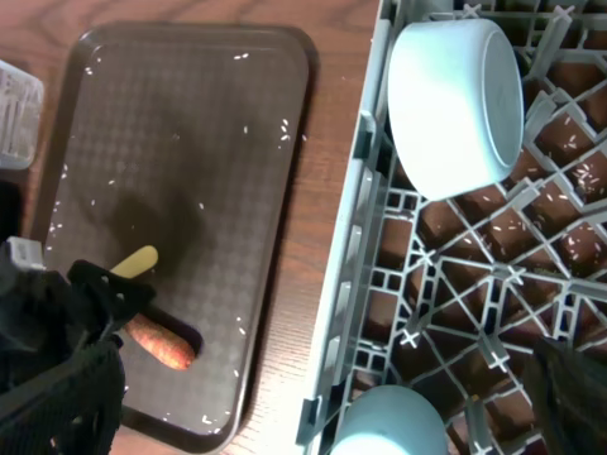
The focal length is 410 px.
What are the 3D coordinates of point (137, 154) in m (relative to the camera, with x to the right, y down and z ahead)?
(-0.178, -0.078, 0.444)

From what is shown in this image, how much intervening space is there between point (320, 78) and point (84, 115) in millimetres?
282

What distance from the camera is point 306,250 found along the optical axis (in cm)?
37.7

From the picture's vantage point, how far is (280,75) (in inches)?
15.59

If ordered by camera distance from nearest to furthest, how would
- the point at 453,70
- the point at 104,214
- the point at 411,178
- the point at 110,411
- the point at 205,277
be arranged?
the point at 110,411
the point at 453,70
the point at 411,178
the point at 205,277
the point at 104,214

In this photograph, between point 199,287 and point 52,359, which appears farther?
point 199,287

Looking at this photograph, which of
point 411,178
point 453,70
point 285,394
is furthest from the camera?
point 285,394

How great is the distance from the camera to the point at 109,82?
0.466 metres

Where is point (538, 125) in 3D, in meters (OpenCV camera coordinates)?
(0.168, -0.073, 0.285)

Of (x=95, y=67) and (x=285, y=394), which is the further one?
(x=95, y=67)

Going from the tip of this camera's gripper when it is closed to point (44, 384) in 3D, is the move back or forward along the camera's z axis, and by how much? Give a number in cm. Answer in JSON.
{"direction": "back", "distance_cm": 2.0}

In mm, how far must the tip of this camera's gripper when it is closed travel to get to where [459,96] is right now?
176

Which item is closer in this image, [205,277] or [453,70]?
[453,70]

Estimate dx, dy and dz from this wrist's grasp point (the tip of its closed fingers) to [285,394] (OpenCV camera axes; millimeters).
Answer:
(-19, 118, 278)

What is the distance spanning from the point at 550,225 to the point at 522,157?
0.057 meters

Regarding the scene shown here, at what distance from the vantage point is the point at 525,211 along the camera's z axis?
31.1 centimetres

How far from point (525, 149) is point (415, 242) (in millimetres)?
111

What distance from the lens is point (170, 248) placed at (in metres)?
0.422

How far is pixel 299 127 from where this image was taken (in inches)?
15.22

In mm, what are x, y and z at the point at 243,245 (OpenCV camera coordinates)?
(-57, 17, 395)

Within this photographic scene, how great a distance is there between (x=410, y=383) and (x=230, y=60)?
1.134 feet

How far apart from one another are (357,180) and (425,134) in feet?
0.179

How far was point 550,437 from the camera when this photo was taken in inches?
3.19

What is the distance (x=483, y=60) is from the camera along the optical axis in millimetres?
214

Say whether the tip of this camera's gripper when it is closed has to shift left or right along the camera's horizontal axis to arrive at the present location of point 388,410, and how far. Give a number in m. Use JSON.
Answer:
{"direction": "right", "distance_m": 0.050}

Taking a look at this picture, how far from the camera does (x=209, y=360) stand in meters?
0.397

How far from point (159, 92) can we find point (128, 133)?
2.23 inches
